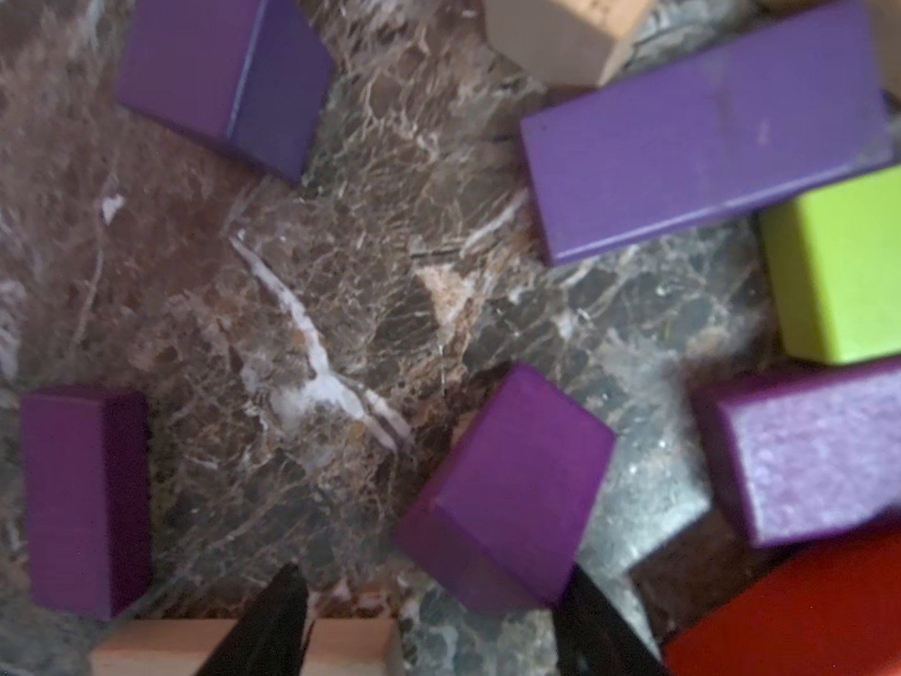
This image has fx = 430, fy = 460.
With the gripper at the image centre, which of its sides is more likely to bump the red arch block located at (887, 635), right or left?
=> right
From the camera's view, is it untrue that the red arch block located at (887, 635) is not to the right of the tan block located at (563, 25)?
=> yes
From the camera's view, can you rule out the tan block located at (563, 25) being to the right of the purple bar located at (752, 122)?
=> yes
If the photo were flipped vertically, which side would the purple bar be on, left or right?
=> right
